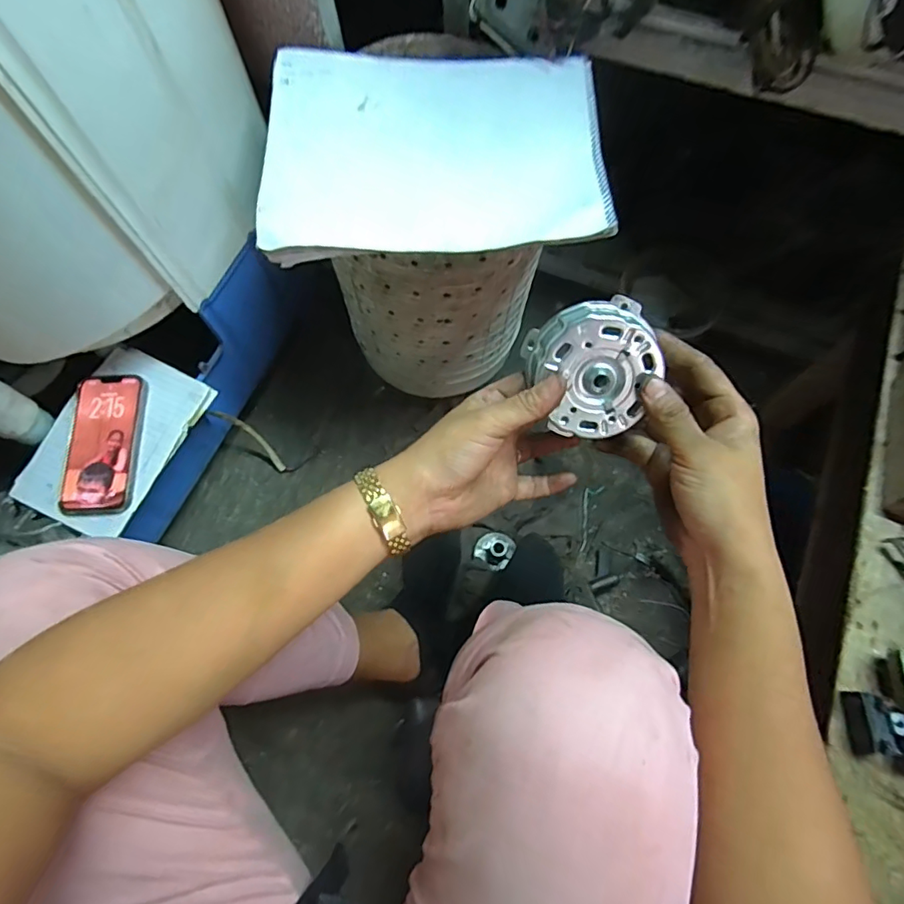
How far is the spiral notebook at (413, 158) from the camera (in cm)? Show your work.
Edges: (262, 167), (605, 167)
True size parallel to the image plane ≈ 32.1 cm
Size in the image = 605 − 262 = 343 px
Focal length ≈ 520 px
Depth = focal length × true size ÷ size in the image = 520 × 32.1 ÷ 343 = 48.7 cm
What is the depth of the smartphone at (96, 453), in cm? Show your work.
Edges: (114, 375), (92, 515)
True size parallel to the image plane ≈ 16.4 cm
Size in the image = √((114 − 92)² + (515 − 375)²) = 142 px
Depth = focal length × true size ÷ size in the image = 520 × 16.4 ÷ 142 = 60.1 cm
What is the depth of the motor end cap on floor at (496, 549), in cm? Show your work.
Edges: (503, 533), (484, 567)
True size parallel to the image plane ≈ 5.2 cm
Size in the image = √((503 − 484)² + (567 − 533)²) = 39 px
Depth = focal length × true size ÷ size in the image = 520 × 5.2 ÷ 39 = 69.3 cm
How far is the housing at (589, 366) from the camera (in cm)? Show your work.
Edges: (528, 386), (652, 328)
True size parallel to the image plane ≈ 8.7 cm
Size in the image = √((652 − 528)² + (386 − 328)²) = 137 px
Depth = focal length × true size ÷ size in the image = 520 × 8.7 ÷ 137 = 33.0 cm
